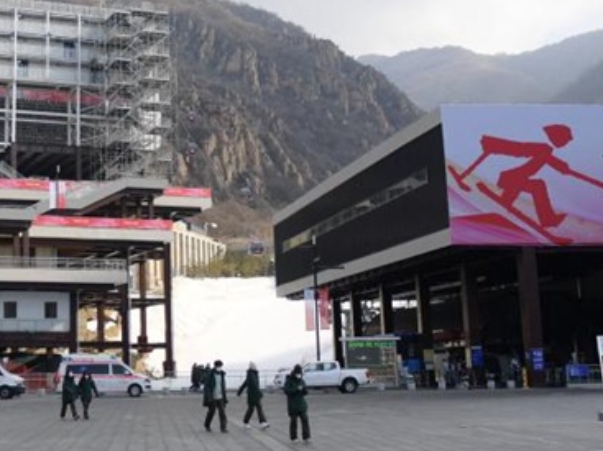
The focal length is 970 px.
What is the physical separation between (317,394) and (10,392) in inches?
595

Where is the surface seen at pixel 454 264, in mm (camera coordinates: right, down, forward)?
(8213, 2119, 55600)

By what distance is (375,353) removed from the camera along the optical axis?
51.4m

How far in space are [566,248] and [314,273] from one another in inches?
638

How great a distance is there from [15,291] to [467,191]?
32.7 metres

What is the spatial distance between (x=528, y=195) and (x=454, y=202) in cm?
355

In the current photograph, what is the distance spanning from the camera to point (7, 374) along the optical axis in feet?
155

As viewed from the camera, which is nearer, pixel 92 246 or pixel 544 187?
pixel 544 187

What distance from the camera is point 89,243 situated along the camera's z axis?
70.1 meters

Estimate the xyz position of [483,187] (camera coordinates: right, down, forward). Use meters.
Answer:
(8.14, -1.77, 46.01)

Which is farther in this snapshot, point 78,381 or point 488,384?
point 488,384

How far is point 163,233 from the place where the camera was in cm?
6814

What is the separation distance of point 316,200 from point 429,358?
1596 centimetres

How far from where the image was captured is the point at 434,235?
47.1 meters

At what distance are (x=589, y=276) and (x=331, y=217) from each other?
1577 centimetres

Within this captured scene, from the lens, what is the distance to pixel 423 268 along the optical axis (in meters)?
57.7

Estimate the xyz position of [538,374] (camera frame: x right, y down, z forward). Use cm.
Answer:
(1041, 666, 4629)

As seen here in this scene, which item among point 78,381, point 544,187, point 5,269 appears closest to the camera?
point 78,381

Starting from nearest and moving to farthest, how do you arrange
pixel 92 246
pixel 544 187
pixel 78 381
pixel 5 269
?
pixel 78 381 → pixel 544 187 → pixel 5 269 → pixel 92 246

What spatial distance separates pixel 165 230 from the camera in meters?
68.3

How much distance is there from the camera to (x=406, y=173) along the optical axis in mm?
50671

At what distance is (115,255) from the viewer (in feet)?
249

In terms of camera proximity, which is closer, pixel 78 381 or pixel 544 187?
pixel 78 381
